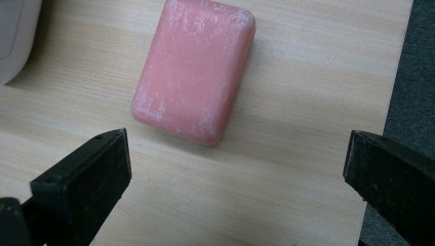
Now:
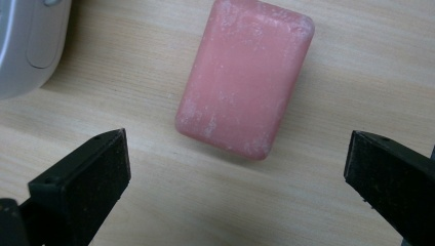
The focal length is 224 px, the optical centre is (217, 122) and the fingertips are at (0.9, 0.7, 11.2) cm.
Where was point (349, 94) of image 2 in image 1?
[299, 84]
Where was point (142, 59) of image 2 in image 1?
[111, 60]
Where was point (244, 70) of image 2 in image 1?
[189, 59]
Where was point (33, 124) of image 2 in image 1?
[10, 122]
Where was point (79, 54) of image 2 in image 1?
[54, 57]
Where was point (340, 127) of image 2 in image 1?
[293, 115]
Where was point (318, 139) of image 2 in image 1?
[272, 128]
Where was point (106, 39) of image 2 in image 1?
[79, 43]
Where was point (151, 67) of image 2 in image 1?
[119, 66]
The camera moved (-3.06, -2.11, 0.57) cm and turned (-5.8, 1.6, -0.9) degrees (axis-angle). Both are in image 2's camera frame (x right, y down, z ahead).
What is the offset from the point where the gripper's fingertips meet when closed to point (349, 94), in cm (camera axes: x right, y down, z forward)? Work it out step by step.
Same point in image 1: (299, 84)
Lens distortion: small
Without the rotation = (299, 84) rotated by (5.8, -1.6, 0.9) degrees = (294, 62)
Parallax in x = 294 − 349 = -55 px
Pixels from centre = 294 − 217 = 77 px
Depth = (focal length × move right − pixels from centre × move ahead) ÷ parallax = (224 × (-3.06) − 77 × 0.57) ÷ (-55) = (-685.44 − 43.89) ÷ (-55) = -729.33 ÷ (-55) = 13.3 cm
Right of the camera = (x − centre x) × depth ÷ focal length = (349 − 217) × 13.3 ÷ 224 = 7.8 cm
Down from the camera = (y − centre y) × depth ÷ focal length = (94 − 122) × 13.3 ÷ 224 = -1.7 cm
From the fingertips = (right, down, depth) − fingertips = (7.8, -1.7, 13.3) − (0.9, 0.7, 11.2) = (6.9, -2.4, 2.1) cm
Is that point where the fingertips would close? no
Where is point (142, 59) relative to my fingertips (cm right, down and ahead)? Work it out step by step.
Same point in image 1: (111, 60)
Lens distortion: small
Without the rotation = (111, 60) rotated by (5.8, -1.6, 0.9) degrees = (101, 32)
Parallax in x = 101 − 142 = -41 px
Pixels from centre = 101 − 217 = -116 px
Depth = (focal length × move right − pixels from centre × move ahead) ÷ parallax = (224 × (-3.06) − (-116) × 0.57) ÷ (-41) = (-685.44 − (-66.12)) ÷ (-41) = -619.32 ÷ (-41) = 15.1 cm
Right of the camera = (x − centre x) × depth ÷ focal length = (142 − 217) × 15.1 ÷ 224 = -5.1 cm
Down from the camera = (y − centre y) × depth ÷ focal length = (59 − 122) × 15.1 ÷ 224 = -4.2 cm
From the fingertips = (right, down, depth) − fingertips = (-5.1, -4.2, 15.1) − (0.9, 0.7, 11.2) = (-6.0, -4.9, 3.9) cm
Is that point where the fingertips would close? no
